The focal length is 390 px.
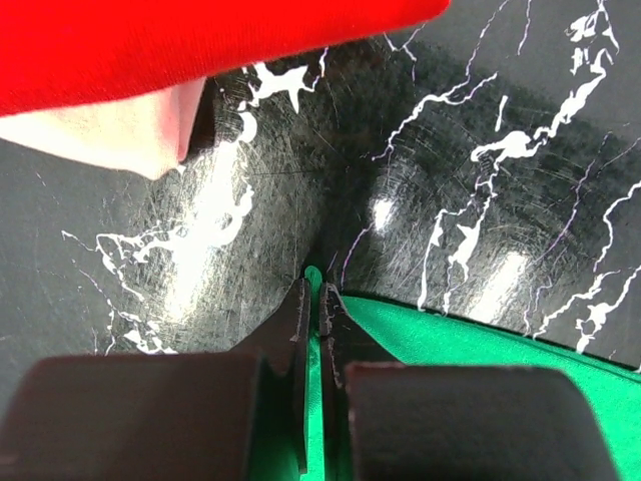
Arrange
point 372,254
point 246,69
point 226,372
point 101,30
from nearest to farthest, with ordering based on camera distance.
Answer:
point 226,372 → point 101,30 → point 246,69 → point 372,254

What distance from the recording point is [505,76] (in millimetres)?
129

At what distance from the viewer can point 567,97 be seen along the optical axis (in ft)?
0.428

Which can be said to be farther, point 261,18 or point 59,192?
point 59,192

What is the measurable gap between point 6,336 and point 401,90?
0.186 metres

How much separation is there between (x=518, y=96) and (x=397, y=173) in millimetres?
47

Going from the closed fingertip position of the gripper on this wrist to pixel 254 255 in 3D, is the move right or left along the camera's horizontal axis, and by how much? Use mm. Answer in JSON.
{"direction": "left", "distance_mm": 24}

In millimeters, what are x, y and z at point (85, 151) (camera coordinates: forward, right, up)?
(112, -69, 27)

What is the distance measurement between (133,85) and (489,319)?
5.82 inches

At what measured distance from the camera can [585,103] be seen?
13.1 cm

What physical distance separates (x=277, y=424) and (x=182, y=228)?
11.1 cm

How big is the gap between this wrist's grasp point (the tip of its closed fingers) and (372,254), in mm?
26

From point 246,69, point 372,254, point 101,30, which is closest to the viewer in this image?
point 101,30

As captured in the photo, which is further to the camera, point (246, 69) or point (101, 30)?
point (246, 69)

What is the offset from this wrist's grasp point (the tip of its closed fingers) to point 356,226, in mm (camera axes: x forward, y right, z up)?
(-3, 15, 26)

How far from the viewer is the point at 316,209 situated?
0.472ft

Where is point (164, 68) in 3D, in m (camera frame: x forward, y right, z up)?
(0.067, -0.027, 0.030)

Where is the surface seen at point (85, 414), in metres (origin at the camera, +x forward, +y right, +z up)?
(0.031, -0.019, -0.014)

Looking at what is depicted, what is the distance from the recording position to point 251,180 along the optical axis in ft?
0.461

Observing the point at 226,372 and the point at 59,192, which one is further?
the point at 59,192

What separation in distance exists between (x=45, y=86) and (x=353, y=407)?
73 mm

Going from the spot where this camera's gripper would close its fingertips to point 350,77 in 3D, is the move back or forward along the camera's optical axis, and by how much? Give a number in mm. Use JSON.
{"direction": "back", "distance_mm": 20}

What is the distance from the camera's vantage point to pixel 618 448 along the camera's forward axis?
176 millimetres

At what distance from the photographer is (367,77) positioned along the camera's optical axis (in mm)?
129

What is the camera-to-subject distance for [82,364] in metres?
0.034

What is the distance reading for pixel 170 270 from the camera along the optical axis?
0.499 ft

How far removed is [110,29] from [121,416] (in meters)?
0.061
